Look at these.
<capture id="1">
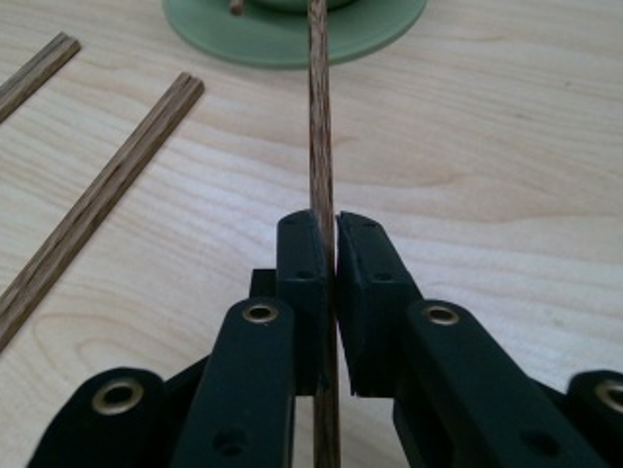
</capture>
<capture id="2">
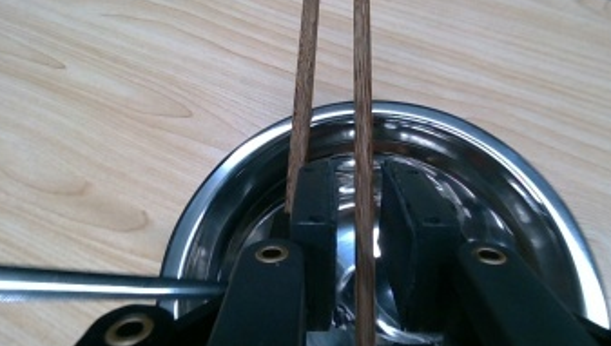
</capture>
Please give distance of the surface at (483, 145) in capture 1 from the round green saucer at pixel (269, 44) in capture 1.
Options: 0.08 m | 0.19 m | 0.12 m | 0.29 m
0.12 m
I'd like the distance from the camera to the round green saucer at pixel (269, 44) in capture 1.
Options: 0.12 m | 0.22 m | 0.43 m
0.22 m
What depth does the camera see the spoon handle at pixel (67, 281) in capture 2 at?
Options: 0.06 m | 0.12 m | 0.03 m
0.12 m
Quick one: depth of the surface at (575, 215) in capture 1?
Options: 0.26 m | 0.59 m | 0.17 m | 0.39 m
0.17 m
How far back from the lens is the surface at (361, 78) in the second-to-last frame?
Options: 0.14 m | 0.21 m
0.21 m
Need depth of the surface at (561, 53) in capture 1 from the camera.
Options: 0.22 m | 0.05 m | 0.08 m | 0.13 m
0.22 m
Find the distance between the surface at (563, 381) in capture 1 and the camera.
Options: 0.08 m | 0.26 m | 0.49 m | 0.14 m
0.14 m
